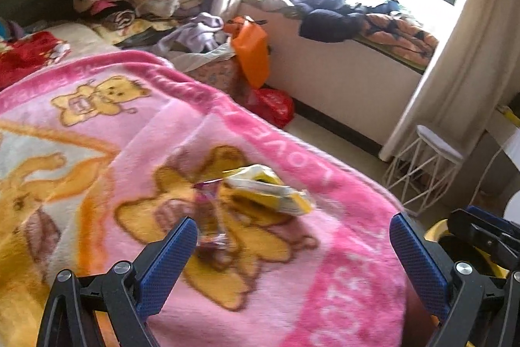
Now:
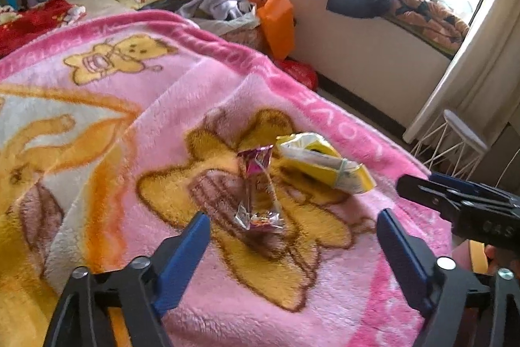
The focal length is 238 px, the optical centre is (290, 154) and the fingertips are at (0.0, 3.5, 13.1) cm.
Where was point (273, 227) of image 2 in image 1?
[217, 244]
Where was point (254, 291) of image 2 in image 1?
[201, 293]
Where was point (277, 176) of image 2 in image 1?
[228, 204]
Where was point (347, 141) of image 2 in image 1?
[296, 169]
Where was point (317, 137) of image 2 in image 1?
[262, 169]
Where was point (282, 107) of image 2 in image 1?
[236, 142]
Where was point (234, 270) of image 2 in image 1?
[186, 276]
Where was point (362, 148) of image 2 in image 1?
[310, 175]
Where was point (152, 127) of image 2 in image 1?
[126, 166]
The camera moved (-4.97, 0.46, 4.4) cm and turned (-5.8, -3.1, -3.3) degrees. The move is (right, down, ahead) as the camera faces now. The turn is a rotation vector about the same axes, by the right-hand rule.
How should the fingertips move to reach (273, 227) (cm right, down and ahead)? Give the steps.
In image 1: (217, 244)
Lens distortion: too large to triangulate
Depth ≈ 17.8 cm
Right of the camera = (x - centre x) * depth / focal length = (273 - 290) * 17.8 / 238 = -1.3 cm
Down from the camera = (y - centre y) * depth / focal length = (227 - 154) * 17.8 / 238 = 5.5 cm
From the fingertips = (right, down, depth) - fingertips = (-1.3, 5.5, 17.8) - (0.0, 3.5, 13.1) = (-1.3, 2.0, 4.7) cm
Between the fingers? no
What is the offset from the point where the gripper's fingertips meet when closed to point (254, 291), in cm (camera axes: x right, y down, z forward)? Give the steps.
In image 1: (201, 293)
Lens distortion: too large to triangulate
Depth ≈ 14.5 cm
Right of the camera ≈ -2.5 cm
Down from the camera ≈ 9.5 cm
From the fingertips = (right, down, depth) - fingertips = (-2.5, 9.5, 14.5) - (0.0, 3.5, 13.1) = (-2.5, 6.0, 1.4) cm
Between the fingers? no
